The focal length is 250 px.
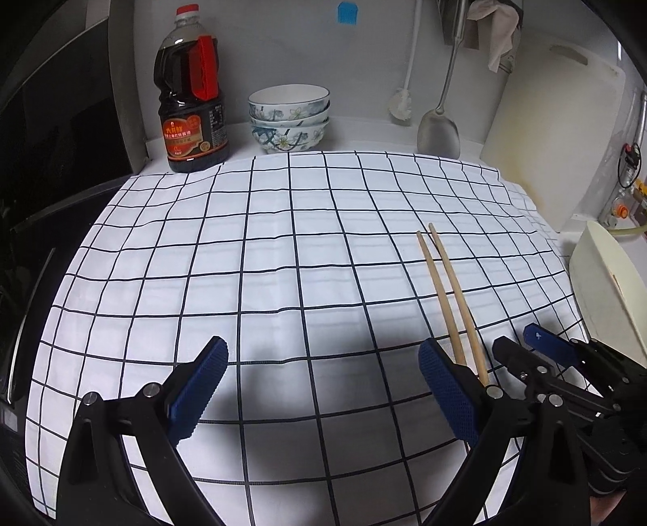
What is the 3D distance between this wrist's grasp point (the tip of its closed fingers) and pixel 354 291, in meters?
0.067

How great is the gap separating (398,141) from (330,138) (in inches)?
5.32

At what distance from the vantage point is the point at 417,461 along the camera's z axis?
0.109m

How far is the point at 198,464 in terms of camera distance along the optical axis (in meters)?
0.096

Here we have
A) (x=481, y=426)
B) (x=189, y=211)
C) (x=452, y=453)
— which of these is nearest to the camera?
(x=481, y=426)

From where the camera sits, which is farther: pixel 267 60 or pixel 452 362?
pixel 267 60

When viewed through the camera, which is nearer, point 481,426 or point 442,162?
point 481,426

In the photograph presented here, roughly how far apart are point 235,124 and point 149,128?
0.167m

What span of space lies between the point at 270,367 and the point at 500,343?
154mm

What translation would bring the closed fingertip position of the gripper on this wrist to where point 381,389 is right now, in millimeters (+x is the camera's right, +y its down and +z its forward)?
(37, 40, 11)

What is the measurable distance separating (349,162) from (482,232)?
0.194 meters

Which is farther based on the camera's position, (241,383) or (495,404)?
(241,383)

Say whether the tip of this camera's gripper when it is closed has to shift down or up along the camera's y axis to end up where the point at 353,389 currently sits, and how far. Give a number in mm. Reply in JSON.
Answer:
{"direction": "down", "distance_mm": 39}

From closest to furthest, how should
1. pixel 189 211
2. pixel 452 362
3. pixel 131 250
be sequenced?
pixel 452 362 → pixel 131 250 → pixel 189 211

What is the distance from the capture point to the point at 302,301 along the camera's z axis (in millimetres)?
180

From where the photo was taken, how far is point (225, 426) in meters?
0.116

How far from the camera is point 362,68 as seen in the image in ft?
1.019

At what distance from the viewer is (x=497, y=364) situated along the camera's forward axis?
15.3cm

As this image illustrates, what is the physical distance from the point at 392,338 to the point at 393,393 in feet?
0.132

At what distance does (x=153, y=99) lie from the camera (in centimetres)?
26.9

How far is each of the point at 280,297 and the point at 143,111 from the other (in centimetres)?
41.9

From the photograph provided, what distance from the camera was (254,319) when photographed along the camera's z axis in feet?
0.546

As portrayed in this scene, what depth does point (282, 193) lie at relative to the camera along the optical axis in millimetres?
265

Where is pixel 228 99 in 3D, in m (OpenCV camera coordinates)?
(-0.158, -0.284, 0.318)

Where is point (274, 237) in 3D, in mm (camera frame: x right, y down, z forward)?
(-44, -30, 221)

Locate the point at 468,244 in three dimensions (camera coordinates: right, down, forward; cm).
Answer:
(16.2, -3.0, 24.3)

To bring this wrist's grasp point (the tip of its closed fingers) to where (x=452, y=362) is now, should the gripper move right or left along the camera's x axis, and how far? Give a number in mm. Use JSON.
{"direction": "right", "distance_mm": 52}
